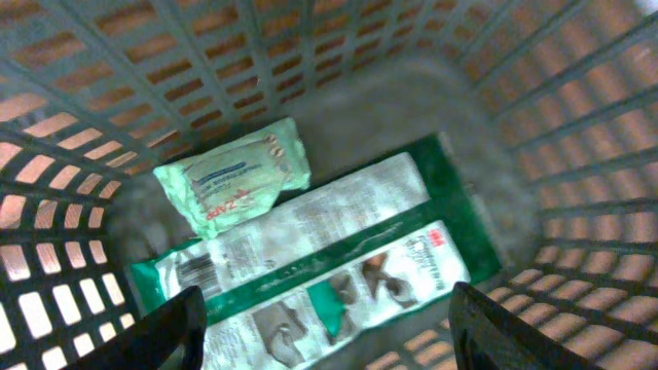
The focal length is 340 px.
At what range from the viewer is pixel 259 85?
0.829ft

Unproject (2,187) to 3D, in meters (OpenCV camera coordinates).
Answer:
(-0.188, 0.001, 0.189)

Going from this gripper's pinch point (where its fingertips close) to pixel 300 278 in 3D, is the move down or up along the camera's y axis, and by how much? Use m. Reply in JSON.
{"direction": "down", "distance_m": 0.043}

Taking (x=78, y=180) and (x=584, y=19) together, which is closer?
(x=584, y=19)

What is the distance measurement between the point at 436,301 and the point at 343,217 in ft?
0.353

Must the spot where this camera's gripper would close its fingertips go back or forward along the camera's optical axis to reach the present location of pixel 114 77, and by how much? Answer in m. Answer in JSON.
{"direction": "forward", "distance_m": 0.083}

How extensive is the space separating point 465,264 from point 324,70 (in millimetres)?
207

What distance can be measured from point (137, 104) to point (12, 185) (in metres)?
0.084

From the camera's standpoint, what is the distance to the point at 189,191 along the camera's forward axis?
0.268 meters

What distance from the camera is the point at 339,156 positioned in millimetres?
306

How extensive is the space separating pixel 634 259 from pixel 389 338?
0.184 metres

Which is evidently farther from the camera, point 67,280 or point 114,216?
point 114,216

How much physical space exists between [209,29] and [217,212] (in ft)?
0.449

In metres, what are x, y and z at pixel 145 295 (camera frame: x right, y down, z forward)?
(-0.153, 0.091, 0.275)

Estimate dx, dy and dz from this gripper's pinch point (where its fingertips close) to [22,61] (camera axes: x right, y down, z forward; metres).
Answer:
(-0.134, -0.088, 0.050)

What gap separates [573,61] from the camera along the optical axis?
0.221m

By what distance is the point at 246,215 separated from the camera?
277mm

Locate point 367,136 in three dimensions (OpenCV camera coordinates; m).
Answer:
(0.034, -0.046, 0.311)

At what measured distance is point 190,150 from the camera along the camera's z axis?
29.0 cm

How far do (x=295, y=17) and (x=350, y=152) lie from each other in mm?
133

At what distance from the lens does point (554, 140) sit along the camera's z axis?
0.262 meters

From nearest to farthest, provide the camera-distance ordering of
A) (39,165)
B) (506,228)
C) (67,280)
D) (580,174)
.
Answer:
(39,165)
(67,280)
(580,174)
(506,228)

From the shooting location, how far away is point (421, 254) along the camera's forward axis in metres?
0.290

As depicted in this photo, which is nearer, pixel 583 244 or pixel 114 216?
pixel 583 244

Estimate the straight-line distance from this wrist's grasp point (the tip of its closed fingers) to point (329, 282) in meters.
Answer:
0.190

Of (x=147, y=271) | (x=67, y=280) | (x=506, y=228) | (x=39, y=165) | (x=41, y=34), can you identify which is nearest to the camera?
(x=41, y=34)

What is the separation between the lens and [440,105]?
320mm
